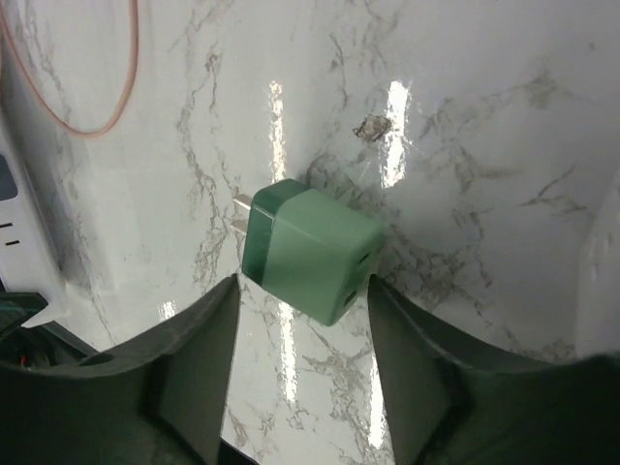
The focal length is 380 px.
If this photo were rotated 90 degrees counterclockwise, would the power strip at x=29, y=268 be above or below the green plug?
below
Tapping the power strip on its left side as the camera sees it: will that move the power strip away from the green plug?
no
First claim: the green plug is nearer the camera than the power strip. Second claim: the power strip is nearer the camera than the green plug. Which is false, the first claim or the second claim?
the second claim
